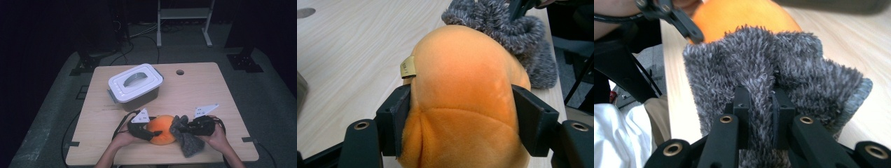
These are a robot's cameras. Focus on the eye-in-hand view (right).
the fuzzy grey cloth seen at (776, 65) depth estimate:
90 millimetres
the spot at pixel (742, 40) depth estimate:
86 millimetres
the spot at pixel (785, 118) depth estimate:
73 millimetres
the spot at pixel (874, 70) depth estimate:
177 millimetres
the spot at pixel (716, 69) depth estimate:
91 millimetres
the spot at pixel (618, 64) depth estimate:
377 millimetres
